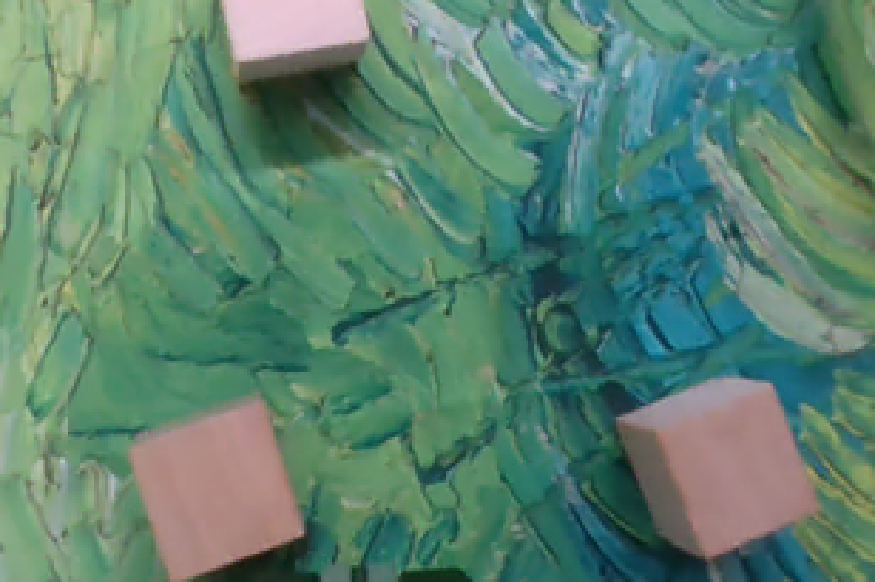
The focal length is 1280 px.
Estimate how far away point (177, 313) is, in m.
0.300
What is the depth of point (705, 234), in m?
0.315
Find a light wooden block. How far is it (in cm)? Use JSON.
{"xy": [208, 464], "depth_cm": 27.1}
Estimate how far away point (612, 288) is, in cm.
31.2
